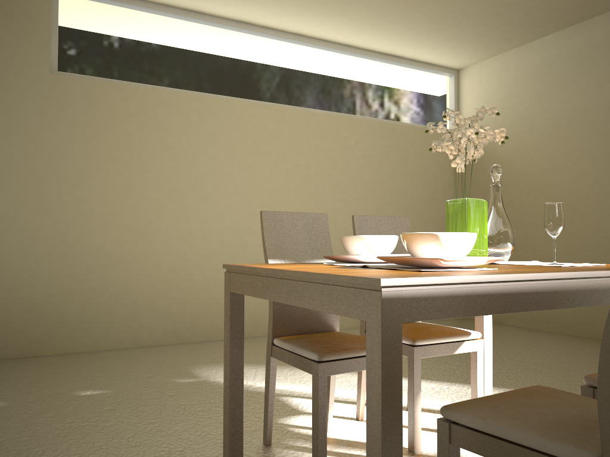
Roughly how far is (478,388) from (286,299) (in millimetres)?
1260

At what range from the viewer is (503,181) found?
580 cm

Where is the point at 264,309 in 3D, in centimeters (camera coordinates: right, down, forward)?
(-38, 77, 498)

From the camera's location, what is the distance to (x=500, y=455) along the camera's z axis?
1151mm

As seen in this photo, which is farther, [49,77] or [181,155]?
[181,155]

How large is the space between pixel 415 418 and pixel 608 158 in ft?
12.2

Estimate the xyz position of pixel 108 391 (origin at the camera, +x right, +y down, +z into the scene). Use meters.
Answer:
(-1.16, 0.96, 3.10)

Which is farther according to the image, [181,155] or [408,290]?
[181,155]

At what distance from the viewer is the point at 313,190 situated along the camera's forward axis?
527 centimetres

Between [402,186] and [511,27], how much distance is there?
1.89 meters

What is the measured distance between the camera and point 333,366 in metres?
1.93

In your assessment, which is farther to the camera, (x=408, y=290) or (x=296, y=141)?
(x=296, y=141)

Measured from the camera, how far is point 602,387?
3.21ft

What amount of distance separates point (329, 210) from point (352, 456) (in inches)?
133

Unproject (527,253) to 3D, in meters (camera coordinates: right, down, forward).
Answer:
(2.32, 0.26, 5.51)

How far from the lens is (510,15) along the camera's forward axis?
4.88 metres

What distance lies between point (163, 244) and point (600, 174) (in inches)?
157

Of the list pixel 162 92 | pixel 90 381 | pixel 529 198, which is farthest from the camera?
pixel 529 198

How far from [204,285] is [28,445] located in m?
2.49

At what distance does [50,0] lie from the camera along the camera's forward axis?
13.6ft

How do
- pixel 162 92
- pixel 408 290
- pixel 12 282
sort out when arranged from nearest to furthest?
pixel 408 290, pixel 12 282, pixel 162 92

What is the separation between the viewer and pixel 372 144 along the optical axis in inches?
222

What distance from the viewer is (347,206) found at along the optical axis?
5465 mm
